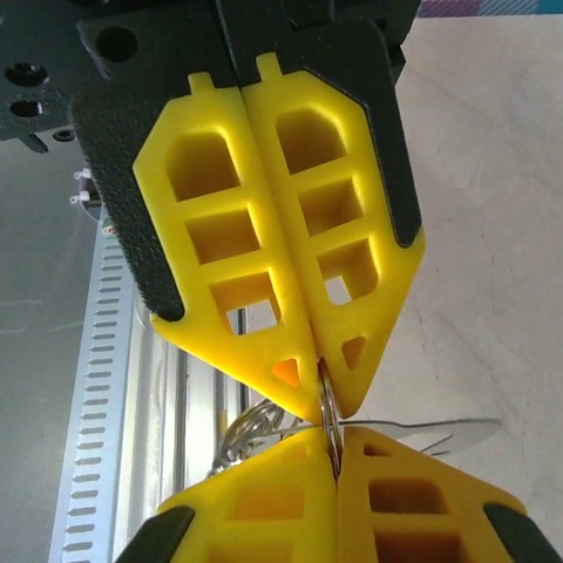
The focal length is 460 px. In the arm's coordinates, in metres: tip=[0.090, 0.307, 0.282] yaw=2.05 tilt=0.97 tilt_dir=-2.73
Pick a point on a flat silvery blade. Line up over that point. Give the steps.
Flat silvery blade: pixel (429, 428)
Going straight down, the gripper lands at: (302, 516)
Gap right in the image ~ 0.098 m
Gap up in the image ~ 0.062 m
Image right, in the arm's axes = (cos(yaw), sin(yaw)) = (cos(2.05), sin(2.05)) = (-0.461, 0.887)
Image up, in the arm's axes = (-sin(yaw), cos(yaw)) = (-0.887, -0.461)
Move = gap right * image right + gap up * image up = 0.098 * (-0.461, 0.887) + 0.062 * (-0.887, -0.461) = (-0.100, 0.058) m
New position = tip + move = (0.090, 0.307) + (-0.100, 0.058) = (-0.010, 0.365) m
Length of the move = sqrt((-0.100)**2 + 0.058**2) = 0.116 m
Lined up before moving (within 0.02 m)? 0.116 >= 0.02, so no
